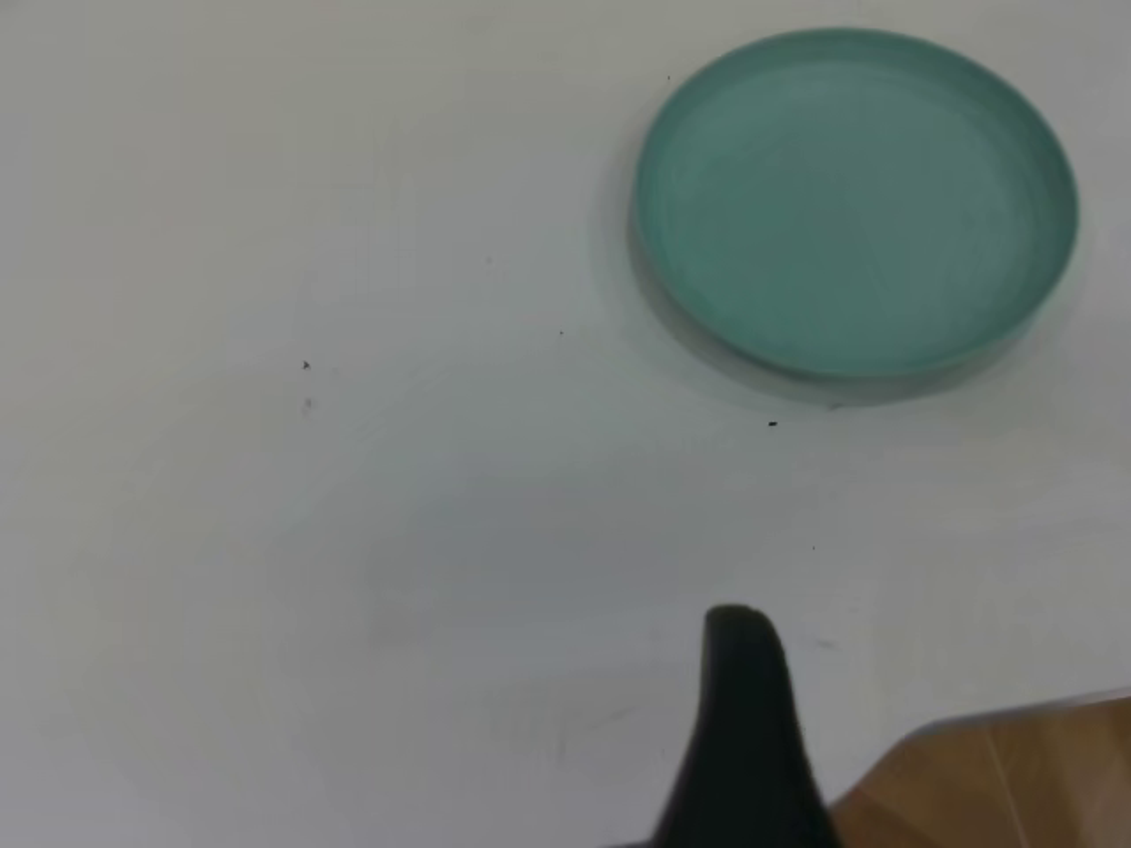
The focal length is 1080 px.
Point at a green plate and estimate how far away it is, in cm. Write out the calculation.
Pixel: (857, 211)
Endpoints: (635, 203), (1077, 203)
Span in pixels = 1077 − 635 = 442 px
Real span ≈ 20.3 cm
Depth = focal length × real span / span in pixels = 1080 × 20.3 / 442 = 49.6 cm
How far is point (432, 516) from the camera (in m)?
0.458
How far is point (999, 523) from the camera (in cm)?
44.1
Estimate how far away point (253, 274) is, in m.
0.521
